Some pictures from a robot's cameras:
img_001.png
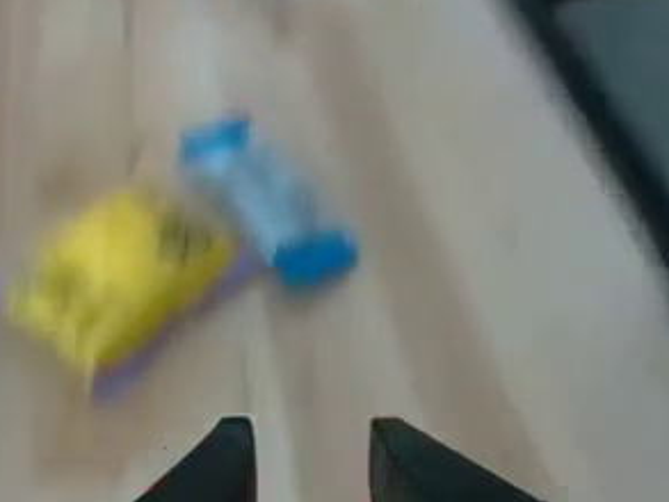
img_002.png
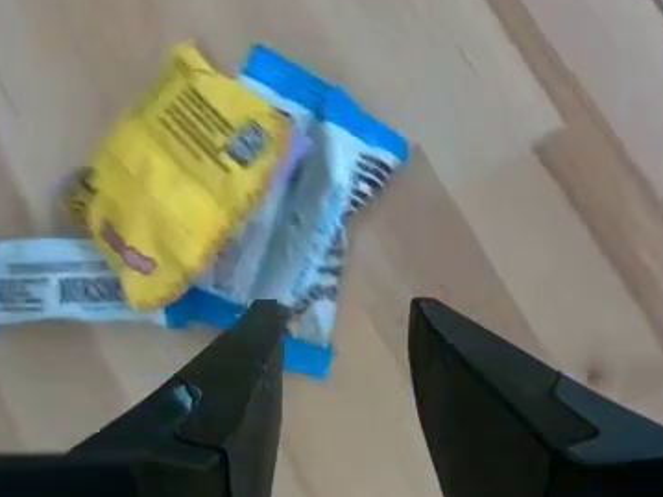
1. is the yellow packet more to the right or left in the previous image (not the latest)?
Left
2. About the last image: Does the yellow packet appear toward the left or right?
Left
